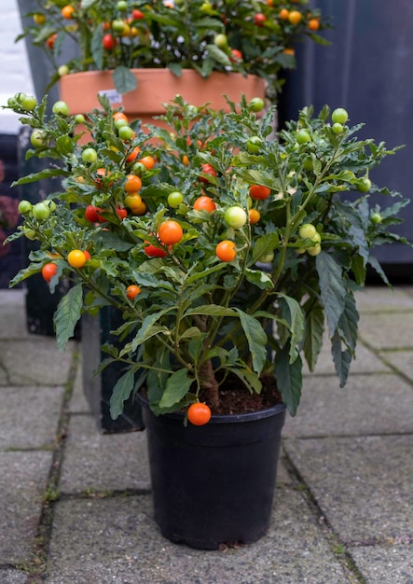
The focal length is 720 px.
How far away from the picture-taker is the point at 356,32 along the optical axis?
2.57 m

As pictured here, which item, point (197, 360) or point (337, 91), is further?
point (337, 91)

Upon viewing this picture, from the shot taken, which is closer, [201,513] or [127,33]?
[201,513]

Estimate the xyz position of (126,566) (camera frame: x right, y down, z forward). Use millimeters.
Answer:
(-164, 563, 1479)

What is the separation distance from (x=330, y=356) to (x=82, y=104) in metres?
1.50

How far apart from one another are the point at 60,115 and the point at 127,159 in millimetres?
173

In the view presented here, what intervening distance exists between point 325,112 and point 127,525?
1015 mm

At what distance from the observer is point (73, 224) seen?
1.39 metres

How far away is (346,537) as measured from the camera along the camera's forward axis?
5.24 feet

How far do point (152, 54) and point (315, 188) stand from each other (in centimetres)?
100

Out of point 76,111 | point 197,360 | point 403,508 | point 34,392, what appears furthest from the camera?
point 34,392

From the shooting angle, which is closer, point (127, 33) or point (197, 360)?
point (197, 360)

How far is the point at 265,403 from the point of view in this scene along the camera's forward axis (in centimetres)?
163

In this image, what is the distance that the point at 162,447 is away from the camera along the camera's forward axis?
157 centimetres

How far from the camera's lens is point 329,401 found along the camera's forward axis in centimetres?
244

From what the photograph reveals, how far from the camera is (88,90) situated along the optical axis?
6.68 ft

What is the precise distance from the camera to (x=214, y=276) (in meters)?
1.36

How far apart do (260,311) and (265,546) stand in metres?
0.52

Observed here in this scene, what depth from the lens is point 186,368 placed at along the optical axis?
146cm

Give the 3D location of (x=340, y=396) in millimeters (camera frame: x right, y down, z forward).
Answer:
(465, 360, 2496)

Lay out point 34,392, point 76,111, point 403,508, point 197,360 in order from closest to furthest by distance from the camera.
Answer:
point 197,360, point 403,508, point 76,111, point 34,392

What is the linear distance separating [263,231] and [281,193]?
13 centimetres

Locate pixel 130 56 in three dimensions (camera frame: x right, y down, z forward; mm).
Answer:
(-220, -677, 2074)
